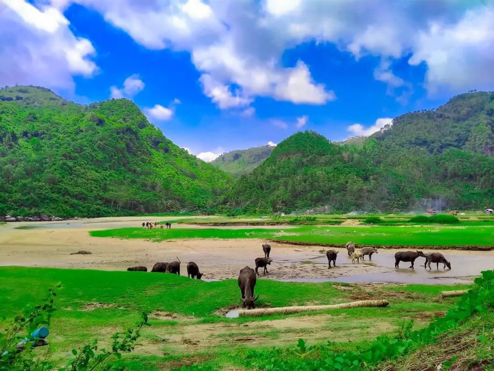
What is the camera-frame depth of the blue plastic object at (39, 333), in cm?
761.7
